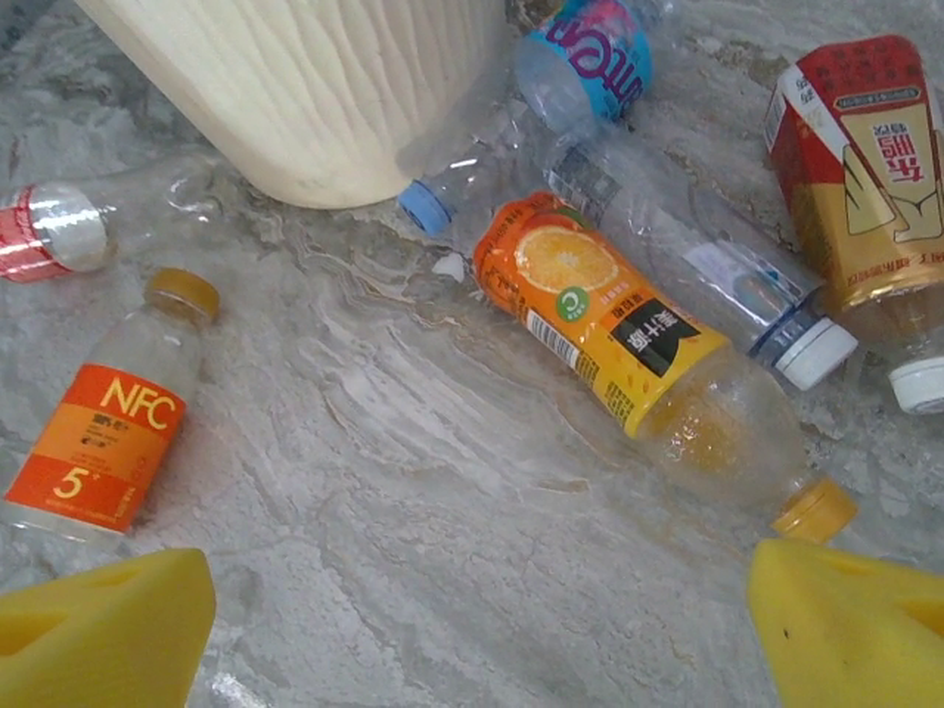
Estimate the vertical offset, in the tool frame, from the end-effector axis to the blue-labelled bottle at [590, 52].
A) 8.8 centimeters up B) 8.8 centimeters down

A)

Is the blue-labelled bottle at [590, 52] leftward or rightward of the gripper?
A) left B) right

B)

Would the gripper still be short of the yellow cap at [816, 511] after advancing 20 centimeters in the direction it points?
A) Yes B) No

B)

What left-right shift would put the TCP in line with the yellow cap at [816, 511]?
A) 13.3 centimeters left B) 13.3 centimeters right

B)

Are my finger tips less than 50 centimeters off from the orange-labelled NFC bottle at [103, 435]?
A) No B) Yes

B)

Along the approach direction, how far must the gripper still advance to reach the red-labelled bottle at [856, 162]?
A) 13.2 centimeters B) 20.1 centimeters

B)

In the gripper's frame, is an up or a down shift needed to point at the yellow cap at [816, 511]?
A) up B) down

B)

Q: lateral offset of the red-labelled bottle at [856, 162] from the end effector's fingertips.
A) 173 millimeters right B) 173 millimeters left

A)

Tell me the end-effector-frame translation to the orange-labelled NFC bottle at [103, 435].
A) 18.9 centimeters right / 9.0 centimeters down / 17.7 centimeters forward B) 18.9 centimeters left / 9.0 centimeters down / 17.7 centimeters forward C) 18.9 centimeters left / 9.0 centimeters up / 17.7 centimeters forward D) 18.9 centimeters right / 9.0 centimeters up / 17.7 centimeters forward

B)

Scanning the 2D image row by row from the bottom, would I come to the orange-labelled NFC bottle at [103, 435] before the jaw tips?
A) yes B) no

B)

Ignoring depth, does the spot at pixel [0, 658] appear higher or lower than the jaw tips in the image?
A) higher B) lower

B)

